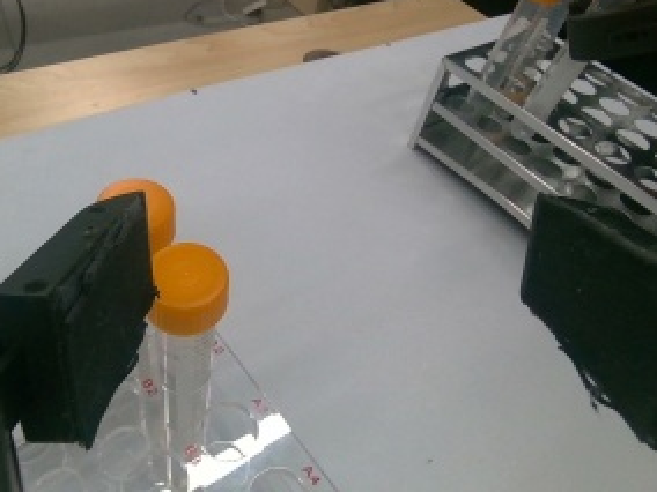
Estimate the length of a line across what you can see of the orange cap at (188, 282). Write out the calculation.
Real size ≈ 2.2 cm
Endpoints: (188, 243), (188, 333)
Apparent size = 333 − 243 = 90 px
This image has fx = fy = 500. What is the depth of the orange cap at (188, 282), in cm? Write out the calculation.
Distance from the camera = focal length × real size / apparent size = 500 × 2.2 / 90 = 12.2 cm
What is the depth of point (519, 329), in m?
0.271
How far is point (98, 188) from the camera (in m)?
0.298
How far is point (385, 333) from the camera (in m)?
0.258
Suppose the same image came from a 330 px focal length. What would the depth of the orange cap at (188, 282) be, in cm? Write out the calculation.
Distance from the camera = focal length × real size / apparent size = 330 × 2.2 / 90 = 8.1 cm
